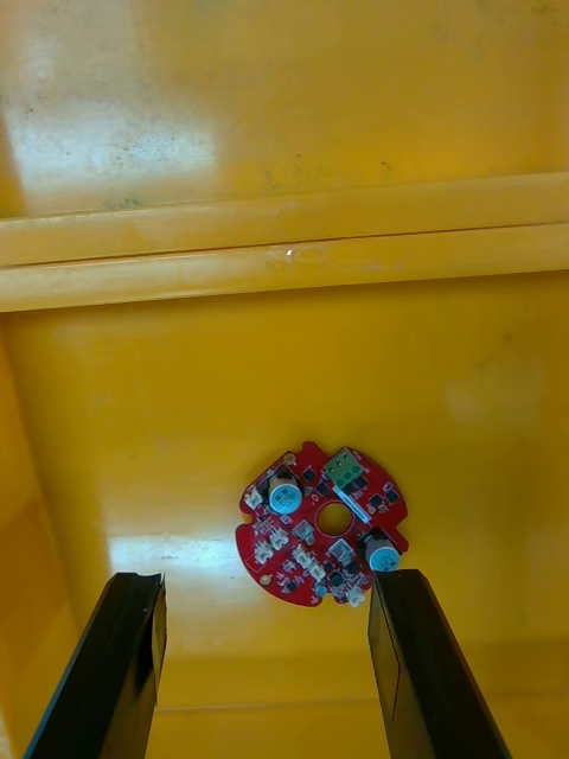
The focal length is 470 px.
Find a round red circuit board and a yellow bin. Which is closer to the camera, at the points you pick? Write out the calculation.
Round red circuit board: at (293, 557), depth ≈ 24.6 cm
Yellow bin: at (190, 252), depth ≈ 15.6 cm
Compare the depths: 15.6 < 24.6
Closer: yellow bin
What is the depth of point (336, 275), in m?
0.157
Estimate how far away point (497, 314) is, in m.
0.223
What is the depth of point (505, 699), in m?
0.287
